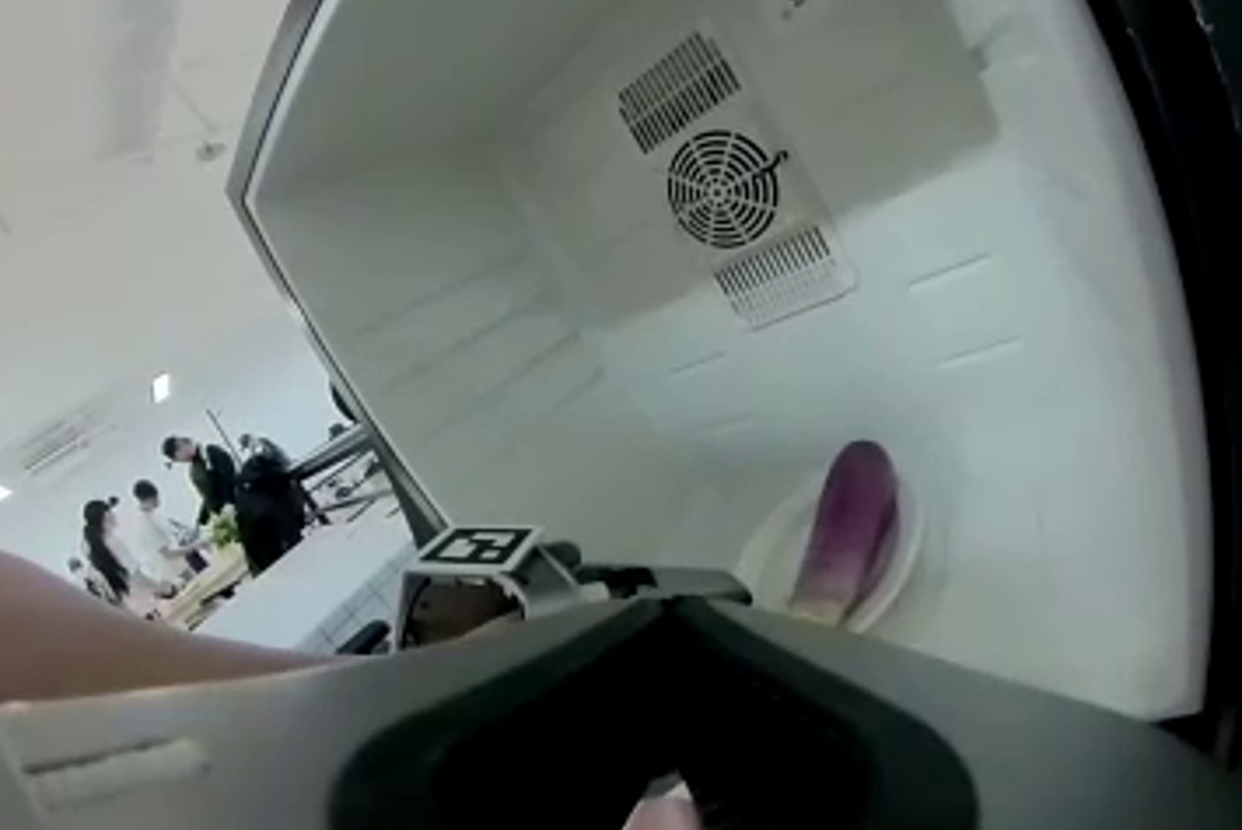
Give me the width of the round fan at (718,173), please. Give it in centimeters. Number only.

8.1

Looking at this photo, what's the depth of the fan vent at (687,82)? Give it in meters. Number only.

0.345

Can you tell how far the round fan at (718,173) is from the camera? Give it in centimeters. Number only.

36.5

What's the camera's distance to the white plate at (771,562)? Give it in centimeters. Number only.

38.7

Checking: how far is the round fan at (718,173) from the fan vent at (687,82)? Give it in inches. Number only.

2.7

